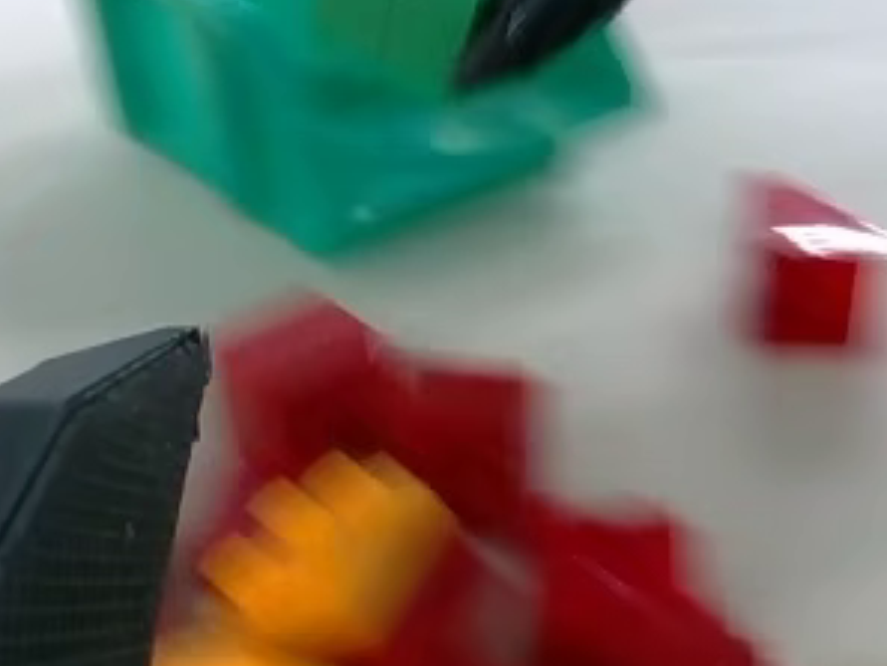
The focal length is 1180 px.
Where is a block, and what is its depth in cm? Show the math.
Location: (819, 267)
Opposite edges: (824, 201), (824, 347)
Span in pixels = 347 - 201 = 146 px
True span ≈ 4.1 cm
Depth = focal length · true span / span in pixels = 1180 · 4.1 / 146 = 33.1 cm
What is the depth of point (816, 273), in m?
0.314
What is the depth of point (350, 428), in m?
0.255
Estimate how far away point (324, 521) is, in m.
0.207
